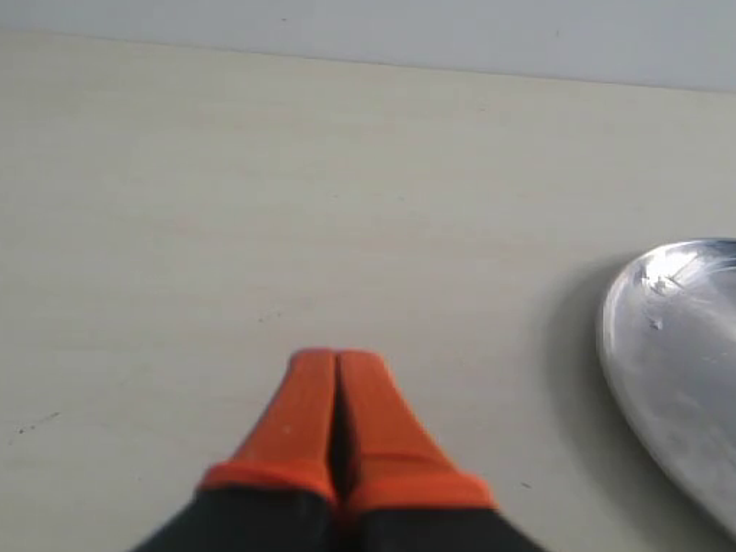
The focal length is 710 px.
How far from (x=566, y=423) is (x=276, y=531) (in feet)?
0.986

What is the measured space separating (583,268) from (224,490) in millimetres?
396

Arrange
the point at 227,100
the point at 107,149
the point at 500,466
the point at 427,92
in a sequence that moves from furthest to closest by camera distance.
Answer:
the point at 427,92 → the point at 227,100 → the point at 107,149 → the point at 500,466

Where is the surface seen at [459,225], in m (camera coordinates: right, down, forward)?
(0.060, -0.033, 0.466)

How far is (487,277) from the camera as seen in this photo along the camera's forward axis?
427 mm

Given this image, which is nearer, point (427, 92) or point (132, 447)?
point (132, 447)

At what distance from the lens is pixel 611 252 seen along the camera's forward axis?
1.513ft

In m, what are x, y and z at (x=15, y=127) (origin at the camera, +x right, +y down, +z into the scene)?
(-0.253, -0.106, 0.495)

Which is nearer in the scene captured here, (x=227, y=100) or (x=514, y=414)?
(x=514, y=414)

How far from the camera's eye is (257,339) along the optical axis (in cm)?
36.5

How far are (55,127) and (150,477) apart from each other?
0.309m

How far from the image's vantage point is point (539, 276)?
434 mm

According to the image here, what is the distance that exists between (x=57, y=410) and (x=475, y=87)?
0.461 metres

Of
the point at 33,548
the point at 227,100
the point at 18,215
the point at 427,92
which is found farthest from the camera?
the point at 427,92

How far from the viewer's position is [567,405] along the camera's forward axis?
14.05 inches

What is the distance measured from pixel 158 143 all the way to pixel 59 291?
0.166 m

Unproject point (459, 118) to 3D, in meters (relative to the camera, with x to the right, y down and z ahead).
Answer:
(0.076, -0.131, 0.586)

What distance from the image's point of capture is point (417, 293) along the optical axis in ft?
1.337

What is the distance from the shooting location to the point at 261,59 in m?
0.636

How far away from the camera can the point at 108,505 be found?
287mm

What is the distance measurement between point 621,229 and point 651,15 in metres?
0.270

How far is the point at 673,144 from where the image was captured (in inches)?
23.31

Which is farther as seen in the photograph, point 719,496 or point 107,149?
point 107,149
